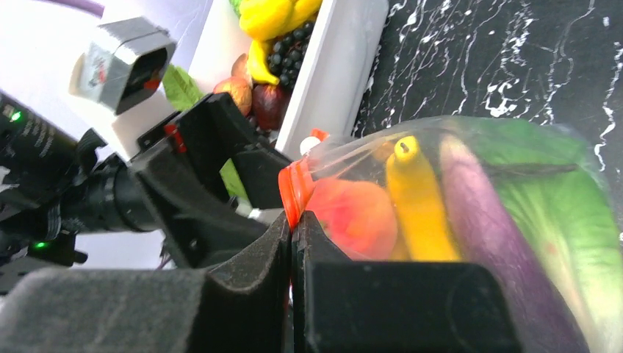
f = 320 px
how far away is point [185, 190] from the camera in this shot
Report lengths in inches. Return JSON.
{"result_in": 6.7}
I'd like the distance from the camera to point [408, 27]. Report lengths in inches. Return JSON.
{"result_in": 18.0}
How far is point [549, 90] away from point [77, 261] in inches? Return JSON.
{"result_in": 18.1}
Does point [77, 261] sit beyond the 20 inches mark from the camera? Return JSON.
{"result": false}
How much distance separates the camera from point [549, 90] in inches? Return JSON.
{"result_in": 12.6}
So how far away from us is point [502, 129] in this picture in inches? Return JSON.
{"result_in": 13.2}
